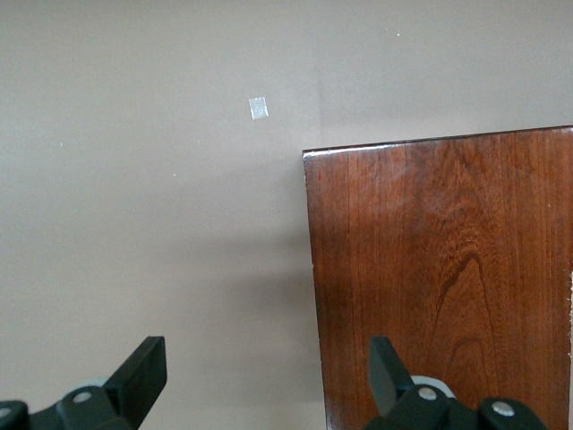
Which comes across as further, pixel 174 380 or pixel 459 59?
pixel 174 380

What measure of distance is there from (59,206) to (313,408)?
546 millimetres

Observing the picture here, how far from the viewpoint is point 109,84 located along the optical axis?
1.721 ft

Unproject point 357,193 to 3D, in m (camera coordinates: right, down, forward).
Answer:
(0.065, -0.024, 0.332)

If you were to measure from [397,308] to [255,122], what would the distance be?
33.8 centimetres

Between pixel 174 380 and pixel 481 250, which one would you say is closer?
pixel 481 250

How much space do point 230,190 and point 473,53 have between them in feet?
1.36

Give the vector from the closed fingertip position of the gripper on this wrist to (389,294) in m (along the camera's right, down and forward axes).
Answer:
(0.111, 0.013, 0.183)

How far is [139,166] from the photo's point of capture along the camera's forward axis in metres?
0.54

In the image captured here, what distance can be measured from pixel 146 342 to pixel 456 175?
299mm

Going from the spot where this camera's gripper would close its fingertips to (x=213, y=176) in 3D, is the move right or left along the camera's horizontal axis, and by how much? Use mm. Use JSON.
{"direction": "left", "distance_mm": 108}

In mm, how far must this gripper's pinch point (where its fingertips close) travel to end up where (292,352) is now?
454

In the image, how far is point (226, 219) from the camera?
1.817ft

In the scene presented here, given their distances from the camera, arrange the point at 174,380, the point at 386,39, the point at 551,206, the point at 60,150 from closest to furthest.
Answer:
the point at 551,206 < the point at 386,39 < the point at 60,150 < the point at 174,380

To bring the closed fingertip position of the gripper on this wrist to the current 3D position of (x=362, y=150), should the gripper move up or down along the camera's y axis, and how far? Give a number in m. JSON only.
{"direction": "up", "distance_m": 0.127}

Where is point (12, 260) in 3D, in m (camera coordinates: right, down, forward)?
(-0.463, 0.069, 0.574)

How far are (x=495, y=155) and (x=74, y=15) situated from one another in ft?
1.96

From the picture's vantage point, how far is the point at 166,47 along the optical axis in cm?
51.4

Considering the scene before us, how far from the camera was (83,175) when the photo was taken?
548 mm

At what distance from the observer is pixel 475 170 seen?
32.6cm

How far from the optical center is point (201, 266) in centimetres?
56.7

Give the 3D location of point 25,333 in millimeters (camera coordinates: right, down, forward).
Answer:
(-456, 198, 595)

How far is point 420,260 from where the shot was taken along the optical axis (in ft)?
1.12

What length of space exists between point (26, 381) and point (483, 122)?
87.5cm

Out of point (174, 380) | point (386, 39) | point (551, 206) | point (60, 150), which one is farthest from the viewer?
point (174, 380)

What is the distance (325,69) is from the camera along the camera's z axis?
513 millimetres

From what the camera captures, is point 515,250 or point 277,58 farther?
point 277,58
